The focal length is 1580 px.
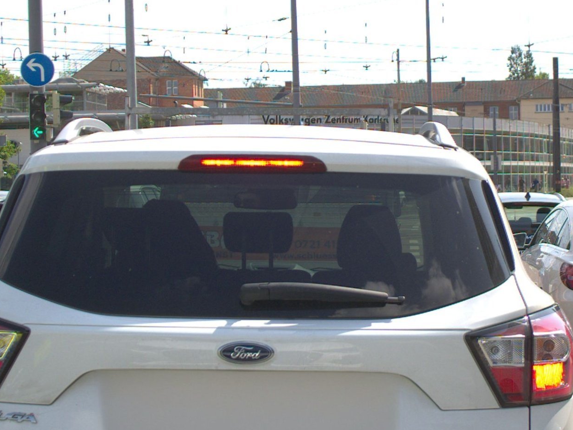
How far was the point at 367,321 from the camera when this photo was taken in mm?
3539

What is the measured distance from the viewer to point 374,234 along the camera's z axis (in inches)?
144

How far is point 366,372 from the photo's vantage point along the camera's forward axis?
3536 millimetres

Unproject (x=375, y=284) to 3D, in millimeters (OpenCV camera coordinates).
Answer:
(204, 156, 3602)

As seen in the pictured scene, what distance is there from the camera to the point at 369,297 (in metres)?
3.59

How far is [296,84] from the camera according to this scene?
2852 inches

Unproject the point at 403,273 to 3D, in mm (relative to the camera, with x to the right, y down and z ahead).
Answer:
(279, 140, 3774)

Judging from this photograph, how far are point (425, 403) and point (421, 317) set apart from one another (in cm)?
20

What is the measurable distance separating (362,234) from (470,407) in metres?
0.46

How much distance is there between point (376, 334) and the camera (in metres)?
3.61

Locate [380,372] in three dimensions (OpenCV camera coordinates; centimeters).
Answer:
(21, 35, 354)

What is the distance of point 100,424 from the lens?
3.62 m

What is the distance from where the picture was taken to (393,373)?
3551mm

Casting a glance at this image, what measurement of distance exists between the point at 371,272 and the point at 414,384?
0.89 ft

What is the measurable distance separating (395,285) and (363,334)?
222mm

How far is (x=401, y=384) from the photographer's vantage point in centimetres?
361
